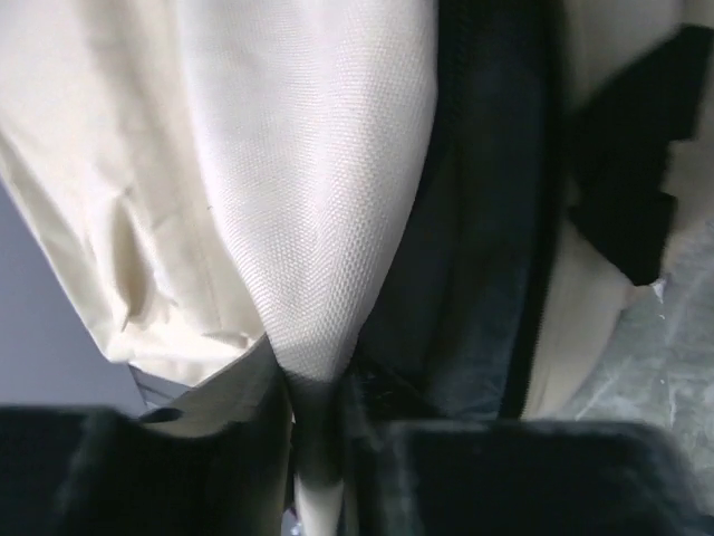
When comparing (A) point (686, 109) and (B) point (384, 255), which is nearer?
(B) point (384, 255)

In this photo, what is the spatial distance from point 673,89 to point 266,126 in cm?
10.7

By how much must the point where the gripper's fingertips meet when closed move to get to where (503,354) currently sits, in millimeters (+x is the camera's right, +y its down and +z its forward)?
(74, 18, 56)

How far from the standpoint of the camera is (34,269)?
50.8 cm

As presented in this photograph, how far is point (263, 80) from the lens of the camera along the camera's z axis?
0.12 metres

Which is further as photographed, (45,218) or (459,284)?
(45,218)

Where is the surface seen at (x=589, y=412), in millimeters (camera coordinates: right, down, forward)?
(108, 67, 226)

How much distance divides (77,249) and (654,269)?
13.48 inches

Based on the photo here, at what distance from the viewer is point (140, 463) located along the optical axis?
0.04 meters

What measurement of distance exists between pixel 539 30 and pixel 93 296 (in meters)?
0.34

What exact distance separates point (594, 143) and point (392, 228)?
7.5 centimetres

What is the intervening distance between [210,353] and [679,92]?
292 mm

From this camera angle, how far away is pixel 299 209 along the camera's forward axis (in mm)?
113

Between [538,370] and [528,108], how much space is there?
0.341 feet

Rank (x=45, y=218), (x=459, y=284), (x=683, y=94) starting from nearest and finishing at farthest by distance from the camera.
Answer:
(x=683, y=94) → (x=459, y=284) → (x=45, y=218)

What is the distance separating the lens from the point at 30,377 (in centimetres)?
50.6

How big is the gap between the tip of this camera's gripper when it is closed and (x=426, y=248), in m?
0.09

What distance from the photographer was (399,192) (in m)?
0.11

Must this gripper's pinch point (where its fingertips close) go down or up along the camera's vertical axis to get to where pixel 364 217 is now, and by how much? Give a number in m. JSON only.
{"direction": "up", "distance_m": 0.029}

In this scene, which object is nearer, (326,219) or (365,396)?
(365,396)

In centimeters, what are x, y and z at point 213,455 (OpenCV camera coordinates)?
(-1.4, 1.9, 4.7)

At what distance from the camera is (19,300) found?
0.50m

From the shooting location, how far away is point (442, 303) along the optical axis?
22.5cm

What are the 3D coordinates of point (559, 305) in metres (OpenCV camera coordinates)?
(0.074, 0.014, 0.178)

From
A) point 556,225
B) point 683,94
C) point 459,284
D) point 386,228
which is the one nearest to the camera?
point 386,228

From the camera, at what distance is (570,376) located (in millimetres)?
194

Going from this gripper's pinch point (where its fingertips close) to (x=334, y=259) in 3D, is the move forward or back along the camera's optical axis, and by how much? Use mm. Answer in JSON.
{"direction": "back", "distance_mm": 42}
